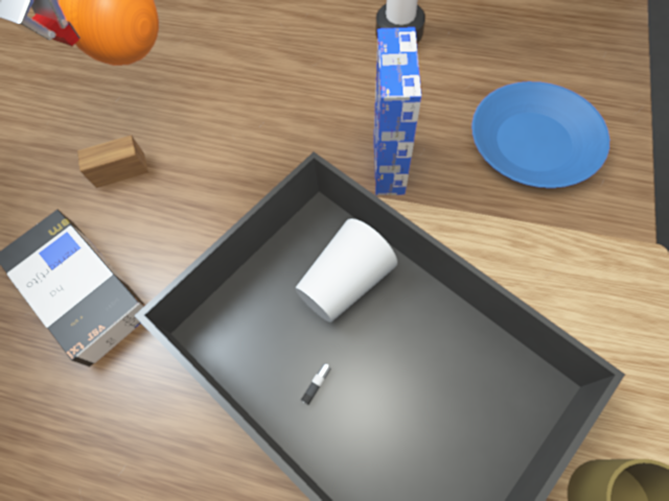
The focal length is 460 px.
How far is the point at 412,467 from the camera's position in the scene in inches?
17.56

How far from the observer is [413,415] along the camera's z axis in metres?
0.466

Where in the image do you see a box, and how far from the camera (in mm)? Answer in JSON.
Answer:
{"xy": [71, 288], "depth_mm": 509}

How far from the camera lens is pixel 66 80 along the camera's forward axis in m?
0.697

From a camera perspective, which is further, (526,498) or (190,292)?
(190,292)

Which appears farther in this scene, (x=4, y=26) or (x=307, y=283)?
(x=4, y=26)

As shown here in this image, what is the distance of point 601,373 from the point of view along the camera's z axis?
41.9cm

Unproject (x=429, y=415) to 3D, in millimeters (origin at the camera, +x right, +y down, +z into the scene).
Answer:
(97, 169, 465)

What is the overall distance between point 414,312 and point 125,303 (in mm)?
318

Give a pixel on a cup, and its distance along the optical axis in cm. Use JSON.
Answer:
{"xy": [346, 269], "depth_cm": 46.5}

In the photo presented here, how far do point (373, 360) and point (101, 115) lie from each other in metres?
0.525

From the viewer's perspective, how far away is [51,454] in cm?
47.1

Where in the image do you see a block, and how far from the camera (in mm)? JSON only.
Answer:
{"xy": [112, 162], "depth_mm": 578}

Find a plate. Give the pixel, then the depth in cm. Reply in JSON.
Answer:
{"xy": [540, 134], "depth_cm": 60.5}

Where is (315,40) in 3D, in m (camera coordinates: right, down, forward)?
(-0.030, -0.327, 0.707)

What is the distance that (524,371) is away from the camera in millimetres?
479

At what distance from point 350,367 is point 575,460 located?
235 millimetres

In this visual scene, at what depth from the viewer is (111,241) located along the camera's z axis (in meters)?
0.574

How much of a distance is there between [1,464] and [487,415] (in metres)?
0.501

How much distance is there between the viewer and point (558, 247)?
539 mm

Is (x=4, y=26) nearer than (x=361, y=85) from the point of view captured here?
No
